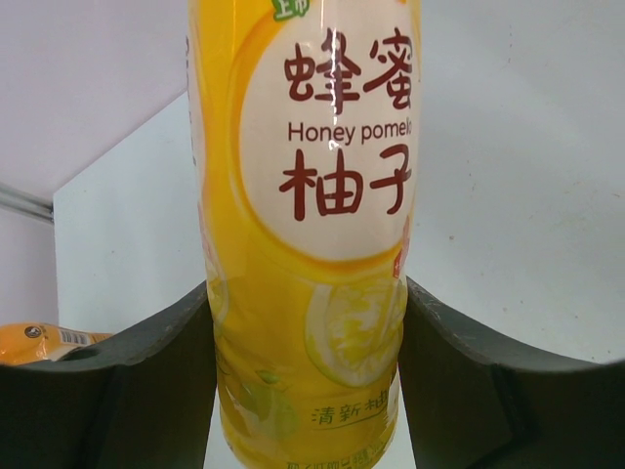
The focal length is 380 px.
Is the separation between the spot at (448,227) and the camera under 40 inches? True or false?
true
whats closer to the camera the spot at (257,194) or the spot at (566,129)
the spot at (257,194)
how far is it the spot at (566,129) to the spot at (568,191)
2.7 inches
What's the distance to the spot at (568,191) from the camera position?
14.4 inches
